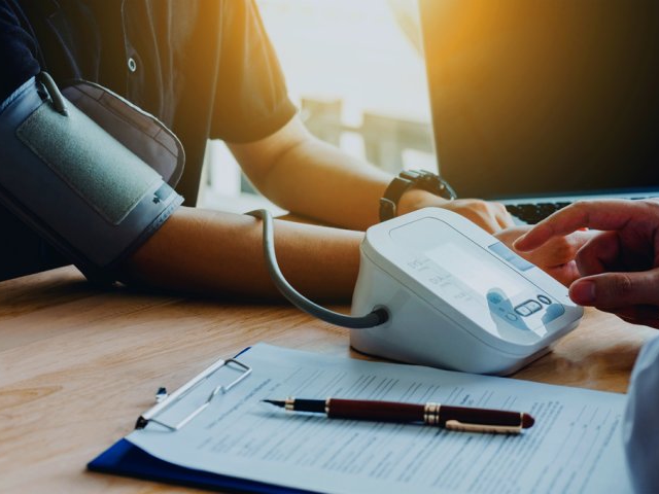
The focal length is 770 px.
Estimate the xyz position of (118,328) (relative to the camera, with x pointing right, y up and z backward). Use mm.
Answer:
(-203, -79, -750)

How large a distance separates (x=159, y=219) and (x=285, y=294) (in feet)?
0.79

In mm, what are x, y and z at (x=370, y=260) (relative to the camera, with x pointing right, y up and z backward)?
(35, -12, -655)

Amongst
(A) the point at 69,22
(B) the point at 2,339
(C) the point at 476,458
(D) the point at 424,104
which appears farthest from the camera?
(D) the point at 424,104

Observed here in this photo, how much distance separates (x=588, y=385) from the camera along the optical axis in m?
0.59

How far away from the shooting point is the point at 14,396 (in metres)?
0.59

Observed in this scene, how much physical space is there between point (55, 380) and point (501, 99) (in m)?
0.74

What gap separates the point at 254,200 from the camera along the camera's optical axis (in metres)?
2.97

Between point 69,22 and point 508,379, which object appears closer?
point 508,379

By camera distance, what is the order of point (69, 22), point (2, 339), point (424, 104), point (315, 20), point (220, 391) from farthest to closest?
1. point (315, 20)
2. point (424, 104)
3. point (69, 22)
4. point (2, 339)
5. point (220, 391)

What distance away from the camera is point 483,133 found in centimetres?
112

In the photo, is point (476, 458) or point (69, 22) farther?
point (69, 22)

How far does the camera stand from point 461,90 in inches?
44.1

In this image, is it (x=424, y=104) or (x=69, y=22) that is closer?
(x=69, y=22)

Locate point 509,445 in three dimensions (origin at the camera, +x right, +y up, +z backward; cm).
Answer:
(11, -12, -48)

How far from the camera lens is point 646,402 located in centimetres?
36

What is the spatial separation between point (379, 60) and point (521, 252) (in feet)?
6.03

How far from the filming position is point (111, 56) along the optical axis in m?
1.08

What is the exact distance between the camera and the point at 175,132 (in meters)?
1.30

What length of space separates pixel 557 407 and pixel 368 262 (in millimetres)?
200

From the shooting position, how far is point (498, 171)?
3.68 feet

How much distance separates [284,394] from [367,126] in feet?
7.35

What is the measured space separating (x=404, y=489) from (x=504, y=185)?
758mm
